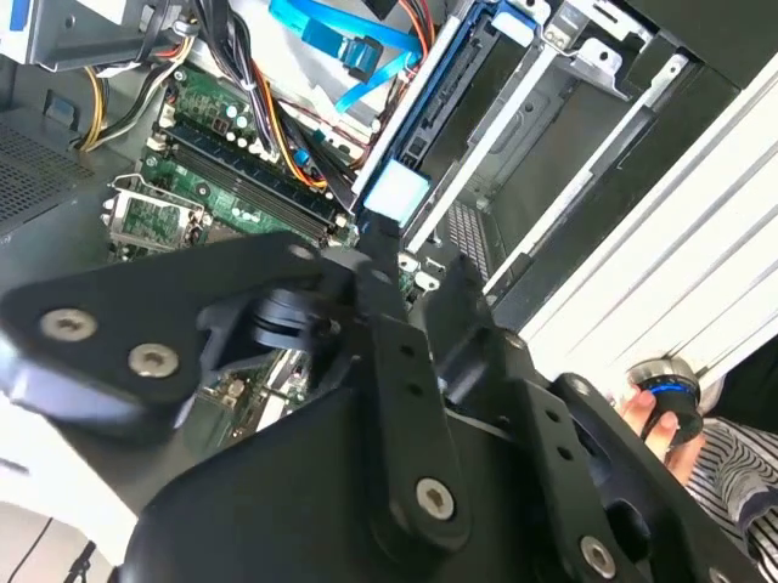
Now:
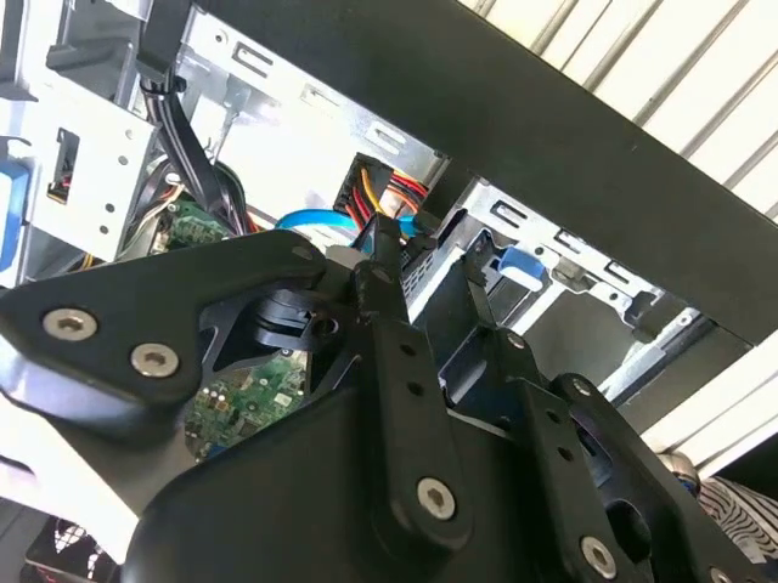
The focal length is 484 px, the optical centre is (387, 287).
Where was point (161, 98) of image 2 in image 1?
out of view
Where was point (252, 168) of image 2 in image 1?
[257, 39]
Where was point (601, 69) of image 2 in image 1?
out of view
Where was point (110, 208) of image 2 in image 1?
out of view
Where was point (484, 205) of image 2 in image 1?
out of view
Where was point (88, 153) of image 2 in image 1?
out of view
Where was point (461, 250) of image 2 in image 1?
[455, 21]
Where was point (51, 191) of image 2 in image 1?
out of view
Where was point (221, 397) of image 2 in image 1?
hidden
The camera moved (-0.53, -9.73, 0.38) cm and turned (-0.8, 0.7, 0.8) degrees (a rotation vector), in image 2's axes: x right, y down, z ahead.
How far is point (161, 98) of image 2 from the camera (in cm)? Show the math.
Match in image 1: out of view, so can't triangulate
Depth ≈ 17.9 cm
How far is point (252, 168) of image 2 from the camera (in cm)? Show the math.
Match in image 1: (257, 39)
Lens distortion: small
Without the rotation = (257, 39) rotated by (0.8, -0.7, -0.8) degrees = (246, 31)
Shift in y = 31 - 168 = -137 px
Pixels from centre = 31 - 287 = -256 px
Depth = (focal length × move down - pixels from centre × move ahead) / shift = (484 × (-9.73) - (-256) × 0.38) / (-137) = (-4709.32 - (-97.28)) / (-137) = -4612.04 / (-137) = 33.7 cm
